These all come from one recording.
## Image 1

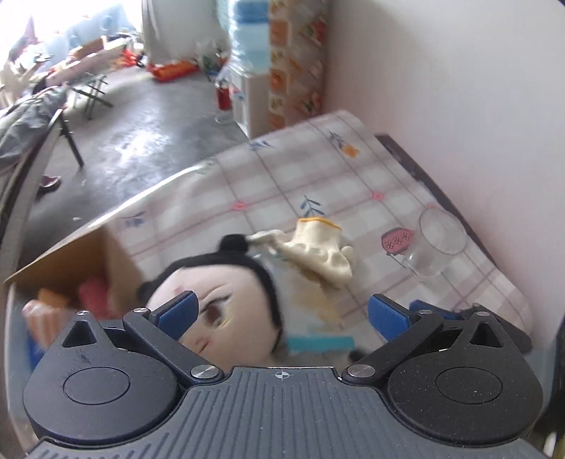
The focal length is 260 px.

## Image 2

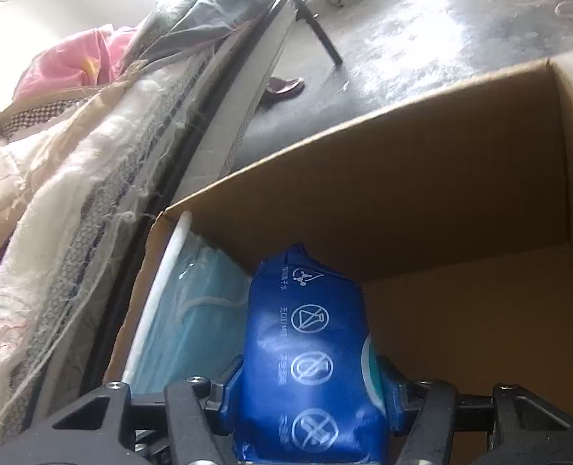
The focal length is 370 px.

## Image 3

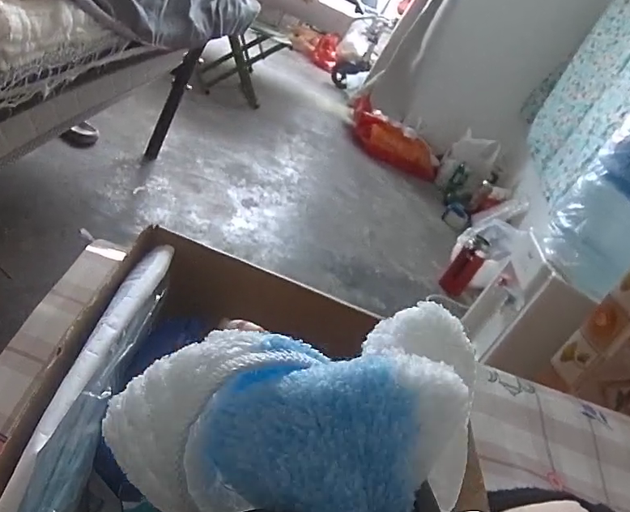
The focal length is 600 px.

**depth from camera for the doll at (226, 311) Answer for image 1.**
That's 19.9 cm.

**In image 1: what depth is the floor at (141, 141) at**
Close to 124.5 cm.

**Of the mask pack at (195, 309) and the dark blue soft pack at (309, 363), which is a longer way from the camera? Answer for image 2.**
The mask pack.

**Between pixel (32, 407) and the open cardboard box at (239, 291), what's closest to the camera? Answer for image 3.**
Pixel (32, 407), I think.

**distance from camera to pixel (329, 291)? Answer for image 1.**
The depth is 31.8 cm.

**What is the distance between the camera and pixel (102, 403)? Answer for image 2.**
About 7.6 cm.

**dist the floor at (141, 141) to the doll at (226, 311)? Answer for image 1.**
I'd say 139.7 cm.

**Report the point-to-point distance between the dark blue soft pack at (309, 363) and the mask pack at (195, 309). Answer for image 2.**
I'd say 8.8 cm.

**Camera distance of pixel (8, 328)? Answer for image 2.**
Roughly 31.4 cm.

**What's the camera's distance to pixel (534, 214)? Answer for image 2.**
14.9 cm, roughly.

